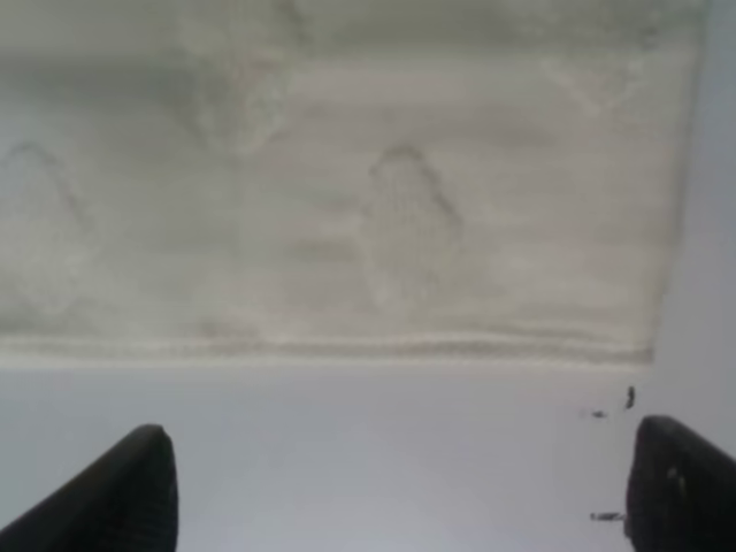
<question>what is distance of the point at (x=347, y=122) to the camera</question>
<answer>0.175 m</answer>
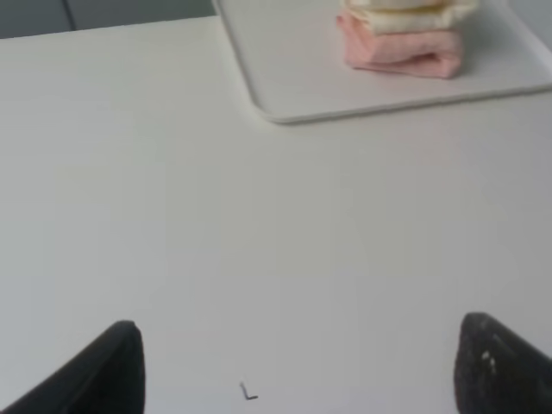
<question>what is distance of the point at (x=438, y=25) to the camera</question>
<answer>0.567 m</answer>
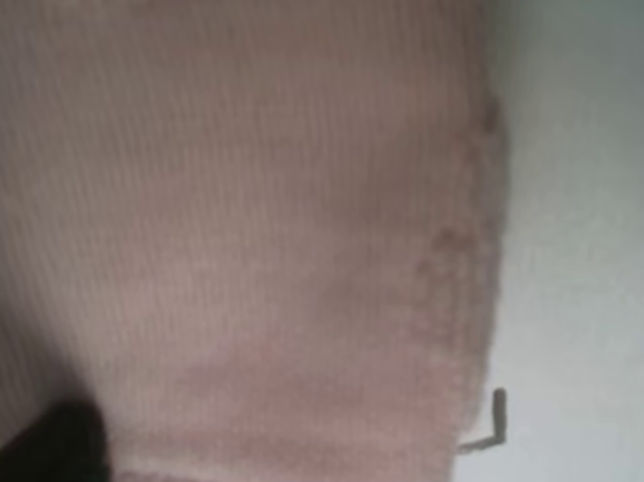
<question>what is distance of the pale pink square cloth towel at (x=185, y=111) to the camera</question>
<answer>0.104 m</answer>
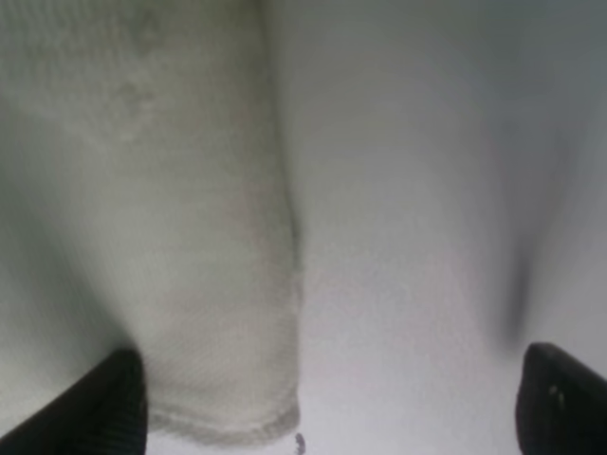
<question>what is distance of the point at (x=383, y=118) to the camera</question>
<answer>0.104 m</answer>
